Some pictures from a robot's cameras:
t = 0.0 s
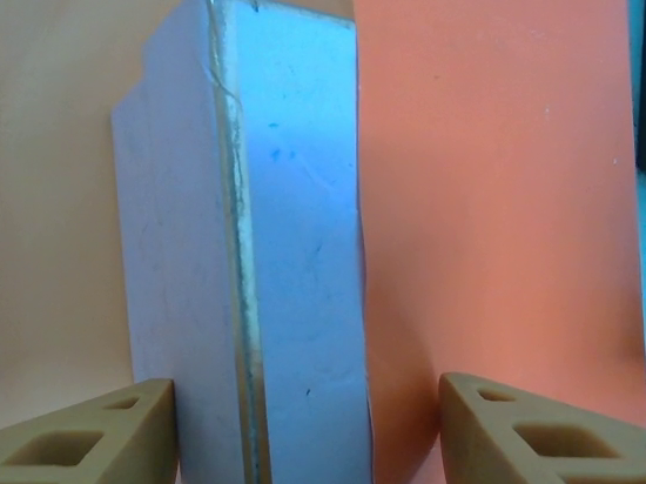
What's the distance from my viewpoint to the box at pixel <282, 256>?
roughly 0.070 meters
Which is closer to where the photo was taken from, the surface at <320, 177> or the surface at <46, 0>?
the surface at <320, 177>
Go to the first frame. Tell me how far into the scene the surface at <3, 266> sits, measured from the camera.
roughly 0.104 meters
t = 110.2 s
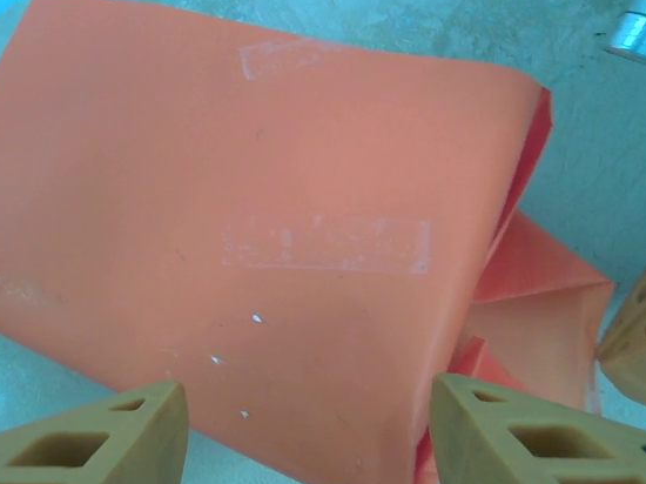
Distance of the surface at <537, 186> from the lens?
roughly 0.226 meters
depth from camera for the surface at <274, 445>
roughly 0.130 meters
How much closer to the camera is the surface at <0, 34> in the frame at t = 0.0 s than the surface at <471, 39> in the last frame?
0.157 meters
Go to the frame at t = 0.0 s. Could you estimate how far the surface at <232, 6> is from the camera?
roughly 0.064 meters
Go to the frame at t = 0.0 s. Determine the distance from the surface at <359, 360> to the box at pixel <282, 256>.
roughly 0.024 meters
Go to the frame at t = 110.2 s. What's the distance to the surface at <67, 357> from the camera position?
roughly 0.146 meters
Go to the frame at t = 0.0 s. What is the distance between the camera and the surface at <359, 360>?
roughly 0.079 meters
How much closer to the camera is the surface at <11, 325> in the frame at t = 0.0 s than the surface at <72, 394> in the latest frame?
0.107 meters
